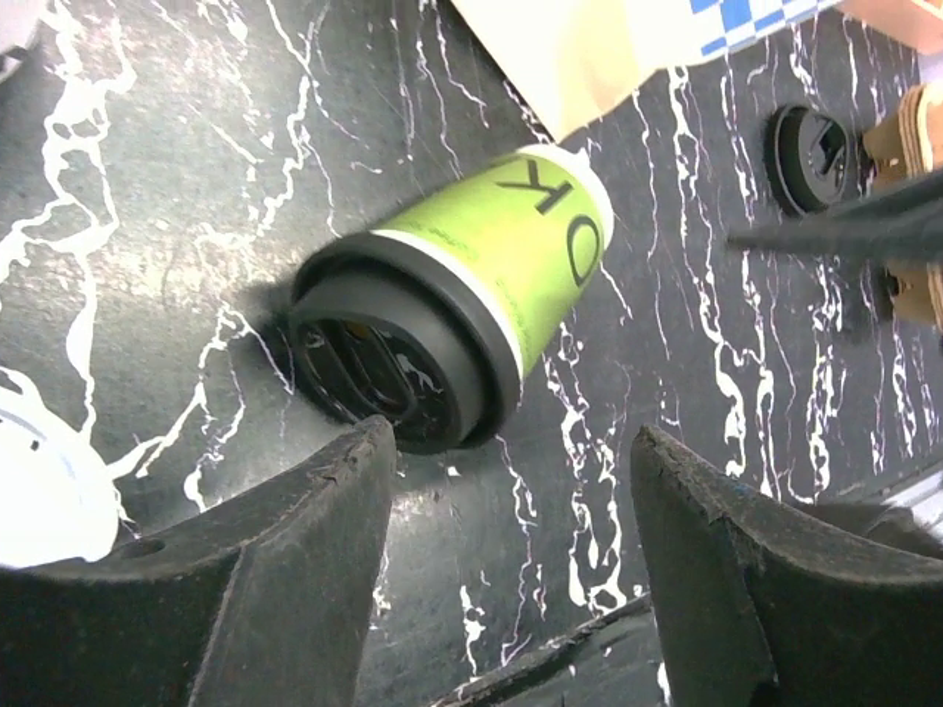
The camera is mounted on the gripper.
Query: Is the lid near (13, 501) to the gripper's left or to its right?
Result: Left.
Query: What depth does the camera see the lid near (13, 501) at?
Result: About 18.9 centimetres.
